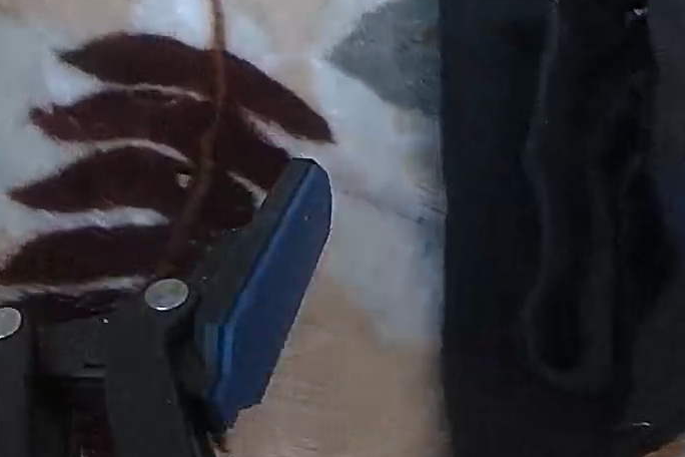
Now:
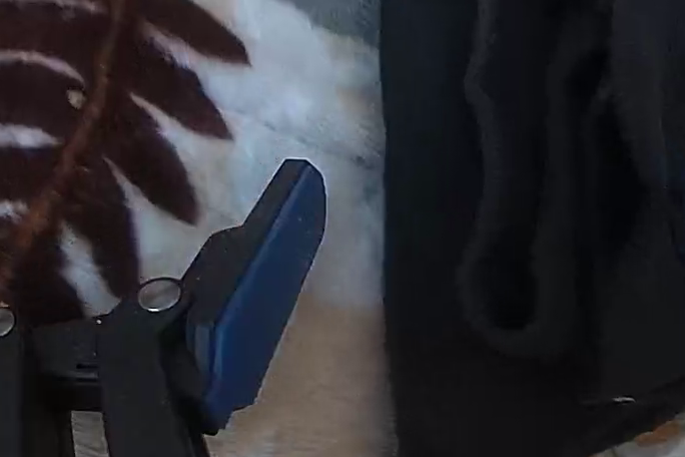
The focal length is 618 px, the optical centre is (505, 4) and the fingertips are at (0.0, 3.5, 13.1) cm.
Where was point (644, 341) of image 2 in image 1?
[664, 379]
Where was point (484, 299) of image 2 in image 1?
[538, 343]
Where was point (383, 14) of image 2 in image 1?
[444, 88]
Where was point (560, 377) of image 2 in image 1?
[595, 407]
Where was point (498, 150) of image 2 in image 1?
[546, 217]
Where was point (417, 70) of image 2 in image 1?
[473, 140]
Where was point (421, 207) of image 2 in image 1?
[476, 260]
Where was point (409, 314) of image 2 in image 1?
[465, 354]
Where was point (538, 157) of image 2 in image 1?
[580, 222]
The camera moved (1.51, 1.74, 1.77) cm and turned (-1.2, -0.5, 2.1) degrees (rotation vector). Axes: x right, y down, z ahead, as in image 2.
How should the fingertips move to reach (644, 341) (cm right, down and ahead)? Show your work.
In image 1: (664, 379)
Lens distortion: too large to triangulate
Depth: about 12.0 cm
Right of the camera: about 3.1 cm
Down from the camera: about 7.5 cm
Offset = (right, down, depth) - fingertips = (3.1, 7.5, 12.0) - (0.0, 3.5, 13.1) = (3.1, 4.0, -1.1) cm
Would closing now pinch that exact spot? no
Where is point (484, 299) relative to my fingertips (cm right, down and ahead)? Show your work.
In image 1: (538, 343)
Lens distortion: too large to triangulate
Depth: about 11.8 cm
Right of the camera: about -0.5 cm
Down from the camera: about 6.1 cm
Offset = (right, down, depth) - fingertips = (-0.5, 6.1, 11.8) - (0.0, 3.5, 13.1) = (-0.5, 2.6, -1.3) cm
Would closing now pinch that exact spot? no
